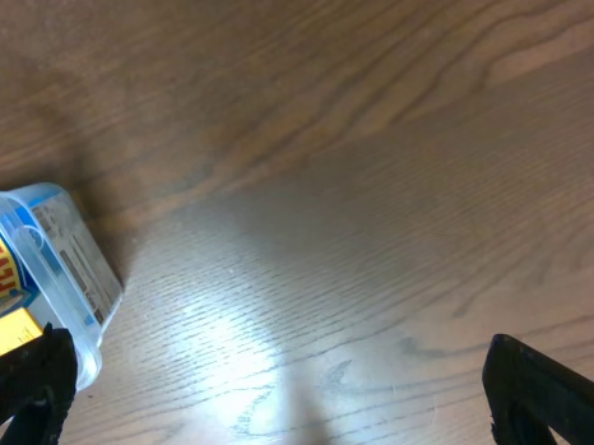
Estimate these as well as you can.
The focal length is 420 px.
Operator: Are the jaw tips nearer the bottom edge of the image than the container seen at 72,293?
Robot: Yes
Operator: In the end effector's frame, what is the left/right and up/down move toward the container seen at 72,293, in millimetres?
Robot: Left 134 mm, down 86 mm
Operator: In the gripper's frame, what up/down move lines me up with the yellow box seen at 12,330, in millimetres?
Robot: Down 96 mm
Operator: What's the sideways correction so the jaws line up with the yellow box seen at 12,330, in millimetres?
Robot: Left 162 mm
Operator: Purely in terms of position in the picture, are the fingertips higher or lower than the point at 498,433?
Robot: Higher
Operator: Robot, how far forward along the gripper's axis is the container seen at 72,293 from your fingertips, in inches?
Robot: 5.8 in
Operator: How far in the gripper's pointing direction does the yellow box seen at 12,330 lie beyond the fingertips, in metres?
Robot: 0.123 m
